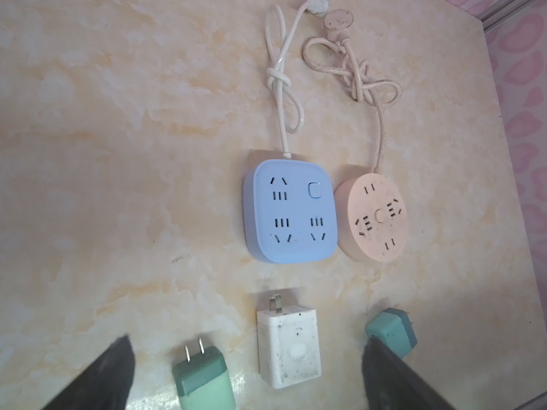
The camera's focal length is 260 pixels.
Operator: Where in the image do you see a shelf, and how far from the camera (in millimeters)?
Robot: No shelf visible.
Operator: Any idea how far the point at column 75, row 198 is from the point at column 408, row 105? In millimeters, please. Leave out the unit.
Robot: 478
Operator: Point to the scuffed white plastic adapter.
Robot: column 287, row 348
